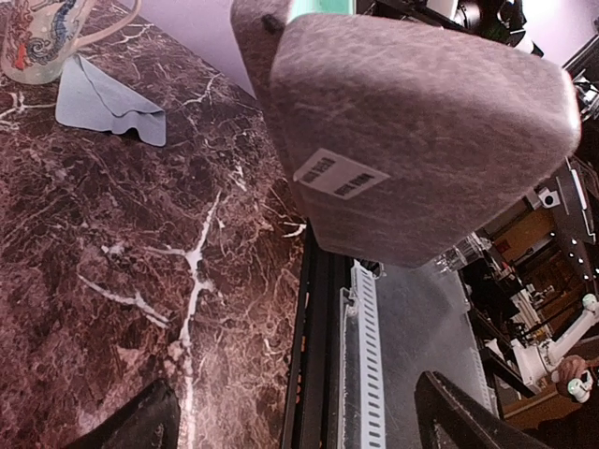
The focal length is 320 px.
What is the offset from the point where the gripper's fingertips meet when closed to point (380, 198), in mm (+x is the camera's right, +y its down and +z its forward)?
(24, -62, 0)

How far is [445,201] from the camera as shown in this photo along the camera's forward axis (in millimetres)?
82

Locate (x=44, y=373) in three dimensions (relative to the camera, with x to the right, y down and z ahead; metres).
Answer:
(-0.138, 0.082, 0.129)

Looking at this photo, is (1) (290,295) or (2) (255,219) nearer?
(1) (290,295)

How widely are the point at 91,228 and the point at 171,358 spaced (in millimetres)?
111

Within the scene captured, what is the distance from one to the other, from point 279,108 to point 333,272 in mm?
341

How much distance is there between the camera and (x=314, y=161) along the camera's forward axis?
82 millimetres

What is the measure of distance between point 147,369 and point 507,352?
2.943 ft

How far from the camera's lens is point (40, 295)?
15.3 cm

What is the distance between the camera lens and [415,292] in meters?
0.526

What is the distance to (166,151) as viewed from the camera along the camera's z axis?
1.035 ft

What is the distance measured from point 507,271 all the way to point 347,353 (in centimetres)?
433.9

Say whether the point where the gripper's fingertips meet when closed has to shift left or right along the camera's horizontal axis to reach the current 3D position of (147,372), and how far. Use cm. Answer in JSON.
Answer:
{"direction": "left", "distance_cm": 9.4}

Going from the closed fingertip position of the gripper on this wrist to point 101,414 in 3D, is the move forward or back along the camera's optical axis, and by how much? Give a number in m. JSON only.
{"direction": "forward", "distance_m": 0.046}

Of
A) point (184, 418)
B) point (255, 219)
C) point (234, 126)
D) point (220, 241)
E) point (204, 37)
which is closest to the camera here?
point (184, 418)

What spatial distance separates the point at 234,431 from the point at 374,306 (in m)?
0.265

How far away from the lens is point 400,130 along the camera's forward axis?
6.0cm

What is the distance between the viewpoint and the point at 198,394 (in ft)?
0.619

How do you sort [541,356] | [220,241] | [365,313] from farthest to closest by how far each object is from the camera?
1. [541,356]
2. [365,313]
3. [220,241]

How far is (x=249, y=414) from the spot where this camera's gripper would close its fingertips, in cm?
14.1

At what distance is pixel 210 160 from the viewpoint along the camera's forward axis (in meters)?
0.360

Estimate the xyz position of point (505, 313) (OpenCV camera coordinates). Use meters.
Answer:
(2.470, 1.016, 3.045)

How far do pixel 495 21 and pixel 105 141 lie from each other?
374mm

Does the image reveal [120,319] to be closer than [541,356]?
Yes

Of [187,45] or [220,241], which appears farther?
[187,45]

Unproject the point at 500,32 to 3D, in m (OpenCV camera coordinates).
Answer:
(0.183, -0.170, 0.205)

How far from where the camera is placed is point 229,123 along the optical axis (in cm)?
44.4
